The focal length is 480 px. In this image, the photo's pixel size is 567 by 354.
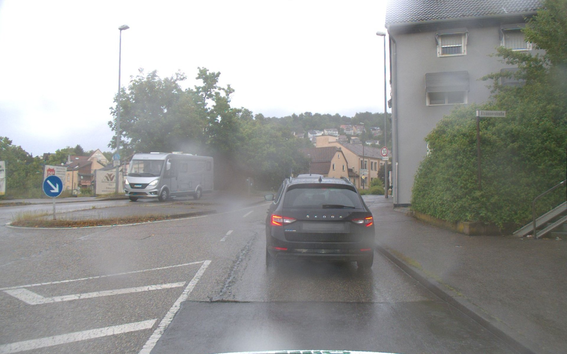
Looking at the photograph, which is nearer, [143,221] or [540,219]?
[540,219]

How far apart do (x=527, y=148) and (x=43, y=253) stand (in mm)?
11202

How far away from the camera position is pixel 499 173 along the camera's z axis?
459 inches

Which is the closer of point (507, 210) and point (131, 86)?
point (507, 210)

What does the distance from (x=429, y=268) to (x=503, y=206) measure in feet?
16.7

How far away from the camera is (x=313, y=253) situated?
6644 millimetres

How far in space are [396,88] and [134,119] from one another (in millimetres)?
19490

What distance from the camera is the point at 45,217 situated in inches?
497

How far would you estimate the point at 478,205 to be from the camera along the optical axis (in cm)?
1133

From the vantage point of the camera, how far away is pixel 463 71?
65.6 ft

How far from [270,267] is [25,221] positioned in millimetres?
9328

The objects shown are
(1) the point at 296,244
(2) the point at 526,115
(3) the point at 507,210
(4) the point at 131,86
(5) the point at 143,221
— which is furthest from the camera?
(4) the point at 131,86

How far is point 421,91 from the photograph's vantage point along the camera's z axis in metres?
20.5

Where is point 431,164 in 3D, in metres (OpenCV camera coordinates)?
(4.32, -0.28, 14.35)

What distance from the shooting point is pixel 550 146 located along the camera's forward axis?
473 inches

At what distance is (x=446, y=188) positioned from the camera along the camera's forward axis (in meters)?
12.3

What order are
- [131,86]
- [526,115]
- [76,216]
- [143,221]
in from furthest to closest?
1. [131,86]
2. [143,221]
3. [76,216]
4. [526,115]

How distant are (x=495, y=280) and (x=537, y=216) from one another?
578 cm

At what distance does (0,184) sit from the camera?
81.1ft

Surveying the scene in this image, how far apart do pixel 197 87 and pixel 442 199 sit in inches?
1255

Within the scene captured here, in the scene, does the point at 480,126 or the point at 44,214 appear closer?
the point at 480,126

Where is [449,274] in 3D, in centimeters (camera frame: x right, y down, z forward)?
(238, 141, 704)

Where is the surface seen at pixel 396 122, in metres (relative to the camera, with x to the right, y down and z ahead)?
(4.69, -2.16, 20.74)
